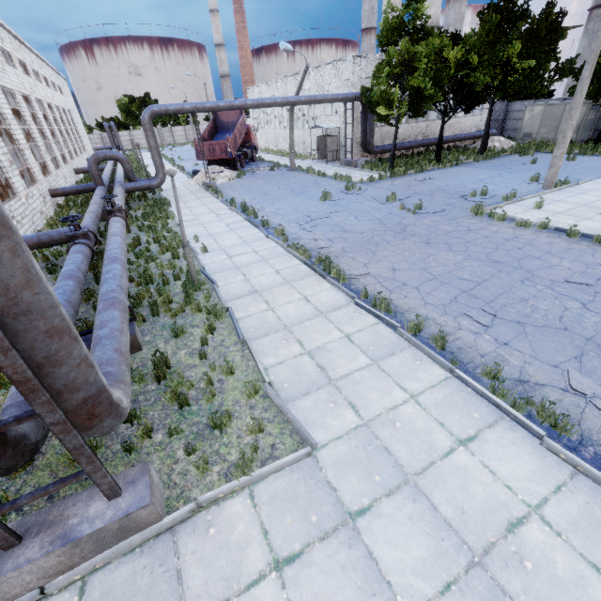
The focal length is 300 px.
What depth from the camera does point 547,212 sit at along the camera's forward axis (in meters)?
12.7

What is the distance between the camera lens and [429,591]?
10.3 feet

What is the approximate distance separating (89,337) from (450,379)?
744cm

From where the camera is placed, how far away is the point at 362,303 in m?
7.58

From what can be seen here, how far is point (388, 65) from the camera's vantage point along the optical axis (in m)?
19.9

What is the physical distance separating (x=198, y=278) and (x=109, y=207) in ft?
22.3

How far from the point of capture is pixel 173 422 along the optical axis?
16.9 feet

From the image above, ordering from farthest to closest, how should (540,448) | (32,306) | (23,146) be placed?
(23,146) → (540,448) → (32,306)

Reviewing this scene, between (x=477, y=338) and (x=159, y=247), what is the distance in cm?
1095

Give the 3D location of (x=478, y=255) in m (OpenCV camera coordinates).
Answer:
(5.76, -1.44, 9.73)

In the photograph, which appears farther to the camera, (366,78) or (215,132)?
(215,132)

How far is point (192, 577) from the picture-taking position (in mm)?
3373

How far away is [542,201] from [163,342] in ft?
51.5

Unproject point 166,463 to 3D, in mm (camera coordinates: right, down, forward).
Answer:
(-2018, 2457, 4531)

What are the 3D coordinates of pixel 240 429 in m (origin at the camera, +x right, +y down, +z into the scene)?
(-0.98, 2.12, 4.93)

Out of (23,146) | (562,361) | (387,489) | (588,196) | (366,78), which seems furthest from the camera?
(366,78)

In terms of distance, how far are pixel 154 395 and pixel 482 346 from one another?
658 centimetres

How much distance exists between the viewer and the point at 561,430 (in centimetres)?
446

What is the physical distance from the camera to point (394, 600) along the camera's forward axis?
10.2 feet

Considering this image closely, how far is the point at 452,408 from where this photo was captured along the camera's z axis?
5.00 m

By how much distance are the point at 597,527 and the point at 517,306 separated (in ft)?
15.9

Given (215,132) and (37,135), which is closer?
(37,135)
